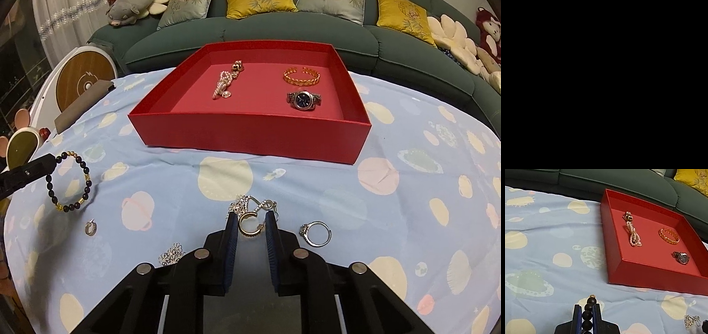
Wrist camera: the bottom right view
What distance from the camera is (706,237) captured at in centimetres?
111.6

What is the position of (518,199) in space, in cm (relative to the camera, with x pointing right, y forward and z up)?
(-19.3, 32.9, 12.2)

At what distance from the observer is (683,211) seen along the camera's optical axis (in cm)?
95.9

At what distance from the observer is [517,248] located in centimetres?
23.0

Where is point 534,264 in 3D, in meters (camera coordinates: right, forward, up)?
(-0.100, 0.221, -0.017)

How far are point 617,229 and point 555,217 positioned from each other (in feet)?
0.423

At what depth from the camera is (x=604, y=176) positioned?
0.828m

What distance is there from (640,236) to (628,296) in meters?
0.170

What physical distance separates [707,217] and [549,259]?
1.116 metres

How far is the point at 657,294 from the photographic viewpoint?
249 millimetres

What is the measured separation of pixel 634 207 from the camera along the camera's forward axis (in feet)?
1.373

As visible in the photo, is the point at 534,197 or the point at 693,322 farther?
the point at 534,197

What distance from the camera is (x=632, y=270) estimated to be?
0.223 m

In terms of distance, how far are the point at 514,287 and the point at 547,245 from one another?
0.092 meters

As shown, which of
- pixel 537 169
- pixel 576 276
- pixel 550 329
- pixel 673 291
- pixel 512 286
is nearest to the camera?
pixel 550 329

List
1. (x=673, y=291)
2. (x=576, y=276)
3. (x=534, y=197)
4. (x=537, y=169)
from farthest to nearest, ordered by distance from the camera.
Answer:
1. (x=537, y=169)
2. (x=534, y=197)
3. (x=673, y=291)
4. (x=576, y=276)

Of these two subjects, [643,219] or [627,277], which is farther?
[643,219]

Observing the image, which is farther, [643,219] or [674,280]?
[643,219]

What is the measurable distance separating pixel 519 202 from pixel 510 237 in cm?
12.0

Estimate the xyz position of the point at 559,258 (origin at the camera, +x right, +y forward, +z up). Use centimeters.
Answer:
(-7.0, 24.6, -0.9)

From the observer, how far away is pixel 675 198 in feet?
3.099

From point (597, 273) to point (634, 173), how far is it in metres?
0.829

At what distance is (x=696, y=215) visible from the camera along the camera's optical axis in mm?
973
